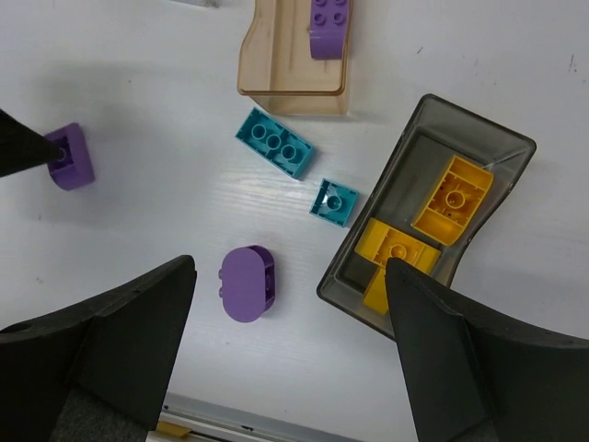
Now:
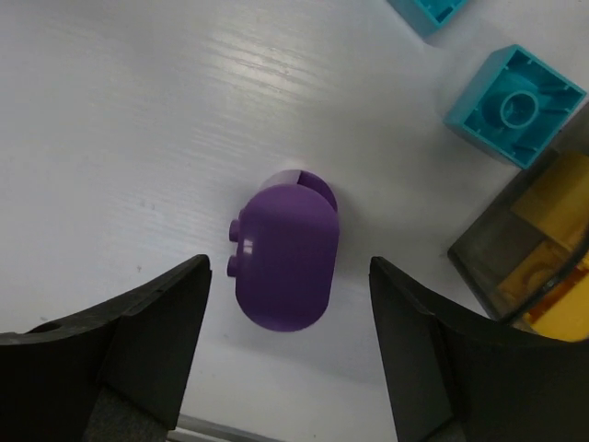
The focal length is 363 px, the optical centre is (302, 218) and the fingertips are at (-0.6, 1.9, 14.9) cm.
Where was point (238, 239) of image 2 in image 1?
[222, 278]
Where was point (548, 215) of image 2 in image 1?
[363, 248]
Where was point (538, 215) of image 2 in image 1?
[360, 249]
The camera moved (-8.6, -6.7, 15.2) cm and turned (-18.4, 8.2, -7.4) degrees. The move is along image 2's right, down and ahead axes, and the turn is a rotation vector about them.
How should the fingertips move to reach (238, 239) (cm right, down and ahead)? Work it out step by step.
Match in image 1: (222, 278)
Lens distortion: small
Without the rotation = (222, 278) rotated by (18.4, -8.2, 7.4) degrees = (165, 146)
Disparity in y = 146 - 239 = -93 px
Pixels from centre = 146 - 218 = -72 px
Depth = (focal length · move down - pixels from centre · move ahead) / disparity = (363 · (-6.7) - (-72) · 15.2) / (-93) = (-2432.1 - (-1094.4)) / (-93) = -1337.7 / (-93) = 14.4 cm
Right of the camera = (x - centre x) · depth / focal length = (238 - 302) · 14.4 / 363 = -2.5 cm
Down from the camera = (y - centre y) · depth / focal length = (239 - 218) · 14.4 / 363 = 0.8 cm
From the fingertips = (right, down, depth) - fingertips = (-2.5, 0.8, 14.4) - (-0.6, 1.9, 14.9) = (-1.9, -1.1, -0.5) cm
Between the fingers? maybe
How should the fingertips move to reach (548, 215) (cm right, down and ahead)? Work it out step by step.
Match in image 1: (363, 248)
Lens distortion: small
Without the rotation = (363, 248) rotated by (18.4, -8.2, 7.4) degrees = (314, 135)
Disparity in x = 314 - 548 = -234 px
Pixels from centre = 314 - 302 = 12 px
Depth = (focal length · move right - pixels from centre · move ahead) / disparity = (363 · (-8.6) - 12 · 15.2) / (-234) = (-3121.8 - 182.4) / (-234) = -3304.2 / (-234) = 14.1 cm
Right of the camera = (x - centre x) · depth / focal length = (548 - 302) · 14.1 / 363 = 9.6 cm
Down from the camera = (y - centre y) · depth / focal length = (215 - 218) · 14.1 / 363 = -0.1 cm
From the fingertips = (right, down, depth) - fingertips = (9.6, -0.1, 14.1) - (-0.6, 1.9, 14.9) = (10.2, -2.0, -0.8) cm
Between the fingers? no
